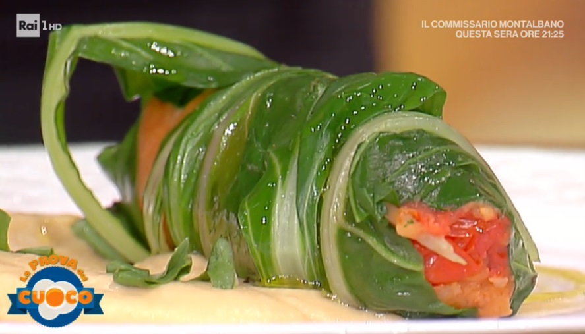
Give your best guess for how wide the rolled vegetable bundle near 295,177 is.
[A] 2.2 cm
[B] 1.1 cm
[C] 9.1 cm
[D] 4.5 cm
Answer: [D]
how far away is the rolled vegetable bundle near 295,177 from the camera in this shot
[A] 4.1 cm
[B] 7.4 cm
[C] 13.1 cm
[D] 23.3 cm
Answer: [D]
